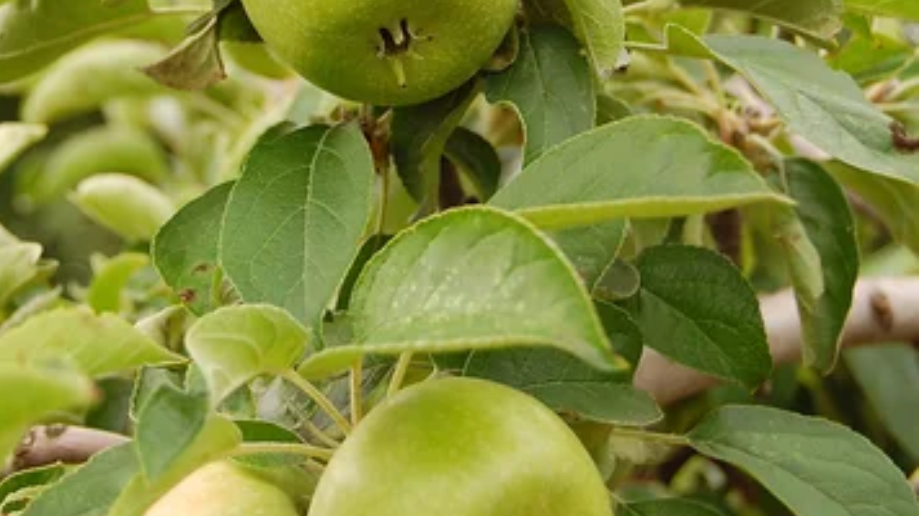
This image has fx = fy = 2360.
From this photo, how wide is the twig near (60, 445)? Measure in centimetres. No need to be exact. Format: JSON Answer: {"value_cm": 1}
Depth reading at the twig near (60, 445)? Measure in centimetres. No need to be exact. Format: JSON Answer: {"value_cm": 71}
